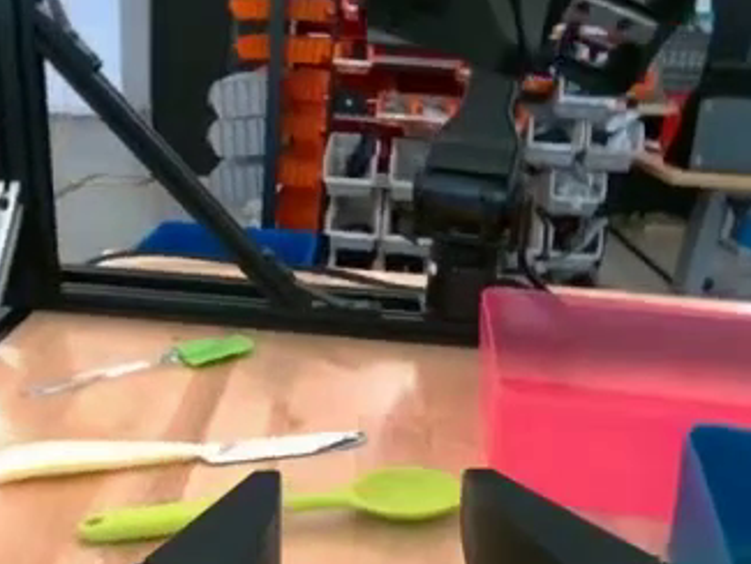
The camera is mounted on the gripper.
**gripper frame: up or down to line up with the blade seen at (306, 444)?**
down

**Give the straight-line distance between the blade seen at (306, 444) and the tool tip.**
0.347 m

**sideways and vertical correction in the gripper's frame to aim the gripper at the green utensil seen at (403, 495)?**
right: 0.046 m; down: 0.147 m

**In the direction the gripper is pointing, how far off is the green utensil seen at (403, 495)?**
0.255 m

